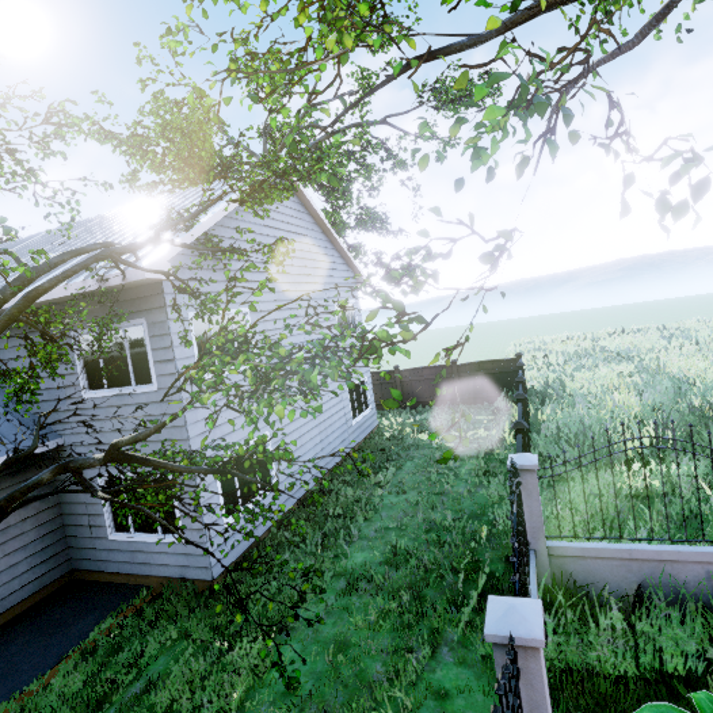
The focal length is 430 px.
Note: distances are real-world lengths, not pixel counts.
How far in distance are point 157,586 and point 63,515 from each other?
108 inches

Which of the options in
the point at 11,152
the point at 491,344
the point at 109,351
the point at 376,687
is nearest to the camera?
the point at 11,152

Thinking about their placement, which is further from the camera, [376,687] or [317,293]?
[317,293]

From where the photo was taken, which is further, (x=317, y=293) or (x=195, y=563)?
(x=317, y=293)

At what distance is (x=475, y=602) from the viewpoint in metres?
7.09

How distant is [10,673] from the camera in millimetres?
7473

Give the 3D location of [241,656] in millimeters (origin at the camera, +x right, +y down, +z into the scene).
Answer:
(-1652, 4346, 6691)

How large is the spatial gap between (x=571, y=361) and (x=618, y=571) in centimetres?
2198

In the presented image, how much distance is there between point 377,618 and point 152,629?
406cm

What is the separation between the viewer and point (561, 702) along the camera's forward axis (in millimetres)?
5228

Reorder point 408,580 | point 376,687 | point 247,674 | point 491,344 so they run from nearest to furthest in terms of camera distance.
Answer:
1. point 376,687
2. point 247,674
3. point 408,580
4. point 491,344

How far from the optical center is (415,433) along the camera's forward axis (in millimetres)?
15943

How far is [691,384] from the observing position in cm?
1541

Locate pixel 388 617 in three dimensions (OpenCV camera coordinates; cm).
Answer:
(52, 408, 711)

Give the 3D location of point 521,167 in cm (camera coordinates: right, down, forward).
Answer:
(103, -119, 260)

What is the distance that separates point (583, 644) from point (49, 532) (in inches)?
402

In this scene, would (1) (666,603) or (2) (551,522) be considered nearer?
(1) (666,603)

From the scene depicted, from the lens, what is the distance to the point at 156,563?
9105mm

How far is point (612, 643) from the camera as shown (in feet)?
18.8

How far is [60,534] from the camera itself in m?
9.88

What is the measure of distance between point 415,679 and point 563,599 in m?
2.25

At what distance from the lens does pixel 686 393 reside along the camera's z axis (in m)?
15.0

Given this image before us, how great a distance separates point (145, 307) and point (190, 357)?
1.23 meters
